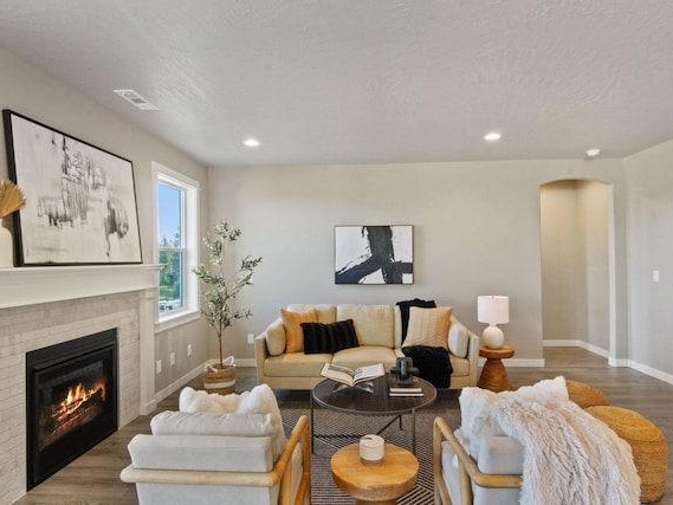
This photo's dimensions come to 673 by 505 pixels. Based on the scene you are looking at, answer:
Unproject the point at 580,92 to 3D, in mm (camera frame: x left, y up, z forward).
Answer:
(-1793, 1174, 2664)

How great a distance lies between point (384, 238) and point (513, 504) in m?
3.52

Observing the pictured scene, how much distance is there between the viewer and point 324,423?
3.15m

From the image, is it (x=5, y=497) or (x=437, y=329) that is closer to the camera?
(x=5, y=497)

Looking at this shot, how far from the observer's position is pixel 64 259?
2537 mm

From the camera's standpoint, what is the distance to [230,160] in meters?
4.61

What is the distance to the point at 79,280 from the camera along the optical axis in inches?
104

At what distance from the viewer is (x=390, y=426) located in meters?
3.08

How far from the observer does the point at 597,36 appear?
1964 millimetres

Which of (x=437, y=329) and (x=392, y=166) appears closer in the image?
(x=437, y=329)

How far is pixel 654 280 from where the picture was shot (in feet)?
13.6

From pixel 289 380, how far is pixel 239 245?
2.04 metres

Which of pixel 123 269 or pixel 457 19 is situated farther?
pixel 123 269

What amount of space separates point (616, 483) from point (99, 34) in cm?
309

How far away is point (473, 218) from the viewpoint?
184 inches

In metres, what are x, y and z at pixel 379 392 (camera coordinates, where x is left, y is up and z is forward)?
(-0.31, -1.00, 2.65)

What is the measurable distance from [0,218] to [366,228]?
11.3ft

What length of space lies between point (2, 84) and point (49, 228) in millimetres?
858

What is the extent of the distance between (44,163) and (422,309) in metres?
3.42

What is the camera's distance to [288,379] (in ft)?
11.7

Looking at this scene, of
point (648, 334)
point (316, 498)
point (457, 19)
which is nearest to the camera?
point (457, 19)

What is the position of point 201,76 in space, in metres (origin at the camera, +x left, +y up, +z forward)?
(0.89, 1.17, 2.48)

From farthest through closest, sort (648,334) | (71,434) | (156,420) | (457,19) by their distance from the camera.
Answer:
(648,334), (71,434), (457,19), (156,420)
